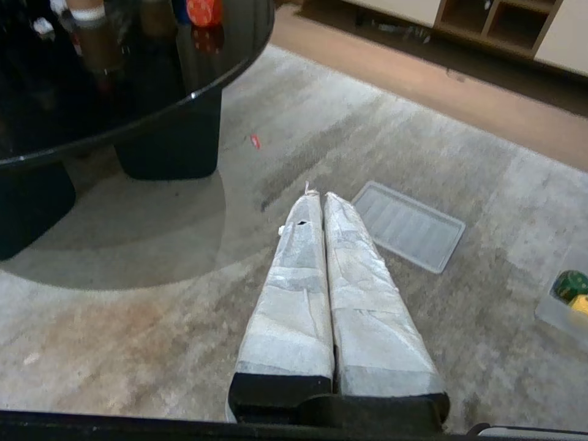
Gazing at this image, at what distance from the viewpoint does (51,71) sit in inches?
23.09

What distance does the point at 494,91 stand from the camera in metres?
1.44

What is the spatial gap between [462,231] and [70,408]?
2.963 feet

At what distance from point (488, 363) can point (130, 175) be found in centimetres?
94.2

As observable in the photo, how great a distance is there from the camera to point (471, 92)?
1432 millimetres

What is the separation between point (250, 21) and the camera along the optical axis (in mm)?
732

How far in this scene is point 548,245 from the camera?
0.96 metres

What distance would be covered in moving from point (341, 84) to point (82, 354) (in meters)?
1.15

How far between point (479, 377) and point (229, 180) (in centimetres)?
73.2

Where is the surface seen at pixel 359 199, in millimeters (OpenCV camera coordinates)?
(169, -53, 1034)

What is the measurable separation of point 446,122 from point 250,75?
2.271 feet

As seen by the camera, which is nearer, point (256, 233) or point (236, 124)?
point (256, 233)

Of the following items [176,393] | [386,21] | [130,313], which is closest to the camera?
[176,393]

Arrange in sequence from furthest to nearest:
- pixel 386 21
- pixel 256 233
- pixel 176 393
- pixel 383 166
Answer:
1. pixel 386 21
2. pixel 383 166
3. pixel 256 233
4. pixel 176 393

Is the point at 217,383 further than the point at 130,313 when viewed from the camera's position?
No

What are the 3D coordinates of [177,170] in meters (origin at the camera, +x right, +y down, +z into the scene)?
(-0.308, -0.130, 1.038)

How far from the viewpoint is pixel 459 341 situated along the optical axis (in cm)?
78.7

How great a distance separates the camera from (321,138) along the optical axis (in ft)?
3.95

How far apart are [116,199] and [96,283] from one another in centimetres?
25.2

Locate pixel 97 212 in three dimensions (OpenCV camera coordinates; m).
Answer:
(-0.493, -0.018, 0.976)

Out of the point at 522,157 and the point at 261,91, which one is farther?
the point at 261,91

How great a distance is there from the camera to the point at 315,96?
1355 millimetres

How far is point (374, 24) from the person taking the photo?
1770 millimetres
